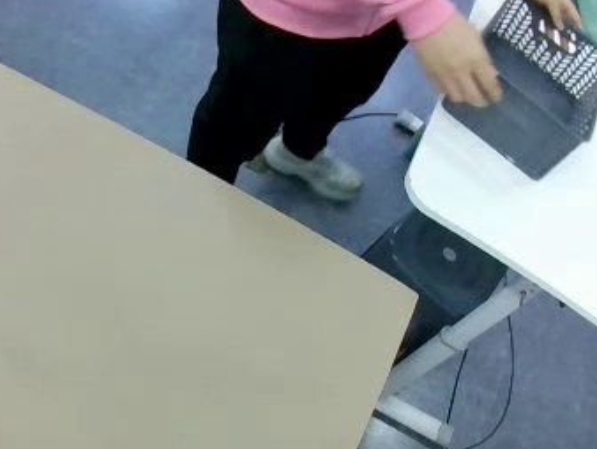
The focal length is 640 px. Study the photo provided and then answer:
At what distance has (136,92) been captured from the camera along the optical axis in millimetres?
1967

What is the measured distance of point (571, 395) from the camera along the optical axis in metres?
1.886

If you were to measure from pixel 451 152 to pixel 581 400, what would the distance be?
4.367ft

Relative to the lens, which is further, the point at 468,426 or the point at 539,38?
the point at 468,426

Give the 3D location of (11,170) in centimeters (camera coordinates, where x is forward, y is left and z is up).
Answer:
(72.2, 34.5, 7.2)

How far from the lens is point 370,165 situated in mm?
2086

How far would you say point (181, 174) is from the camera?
31.07 inches

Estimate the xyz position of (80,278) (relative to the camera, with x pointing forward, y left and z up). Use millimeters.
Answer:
(679, 241, -57)

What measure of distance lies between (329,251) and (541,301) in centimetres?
147.2

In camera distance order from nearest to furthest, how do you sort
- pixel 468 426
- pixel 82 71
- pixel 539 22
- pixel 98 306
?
pixel 98 306
pixel 539 22
pixel 468 426
pixel 82 71

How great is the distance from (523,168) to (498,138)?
64mm

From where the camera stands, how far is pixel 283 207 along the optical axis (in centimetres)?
189.7

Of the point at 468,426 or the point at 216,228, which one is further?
the point at 468,426

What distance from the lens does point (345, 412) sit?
69.6 cm

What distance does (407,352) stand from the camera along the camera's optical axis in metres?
1.557

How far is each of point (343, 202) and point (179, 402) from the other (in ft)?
4.539

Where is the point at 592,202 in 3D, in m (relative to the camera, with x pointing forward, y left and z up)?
(1.024, -0.506, 0.049)

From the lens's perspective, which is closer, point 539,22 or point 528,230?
point 528,230

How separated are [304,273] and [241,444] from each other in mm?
225

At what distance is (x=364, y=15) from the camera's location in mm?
977

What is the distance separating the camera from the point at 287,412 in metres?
0.674

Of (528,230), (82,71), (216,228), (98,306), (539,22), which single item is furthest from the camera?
(82,71)

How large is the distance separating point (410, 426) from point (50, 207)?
1236 millimetres
